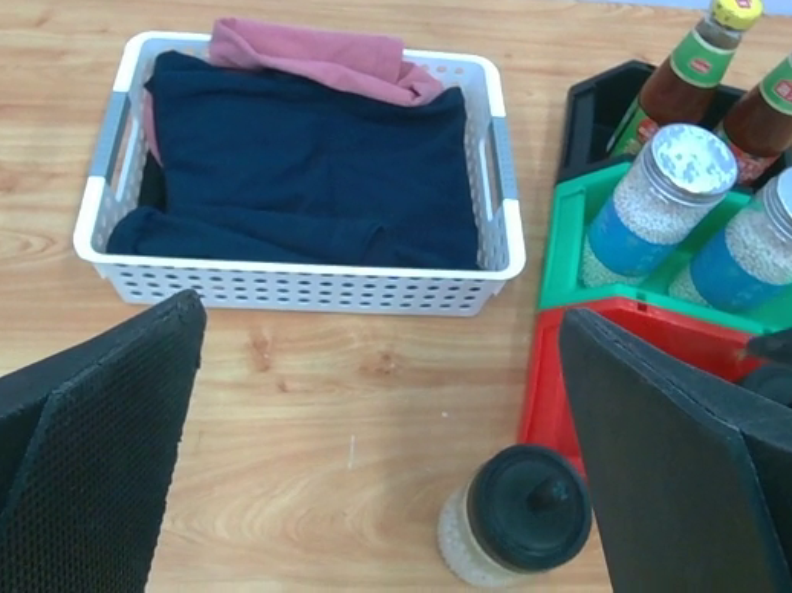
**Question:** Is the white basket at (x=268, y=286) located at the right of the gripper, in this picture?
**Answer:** no

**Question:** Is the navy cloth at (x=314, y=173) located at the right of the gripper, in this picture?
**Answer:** no

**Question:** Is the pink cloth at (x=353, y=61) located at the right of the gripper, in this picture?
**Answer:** no

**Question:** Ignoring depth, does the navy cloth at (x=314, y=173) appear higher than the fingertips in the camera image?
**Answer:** yes

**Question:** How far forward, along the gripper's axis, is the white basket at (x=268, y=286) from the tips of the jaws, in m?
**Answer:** 0.181 m

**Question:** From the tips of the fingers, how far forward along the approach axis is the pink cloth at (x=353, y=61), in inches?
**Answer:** 14.3 in

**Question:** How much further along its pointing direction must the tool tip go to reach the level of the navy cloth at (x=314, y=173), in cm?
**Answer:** 27.2 cm

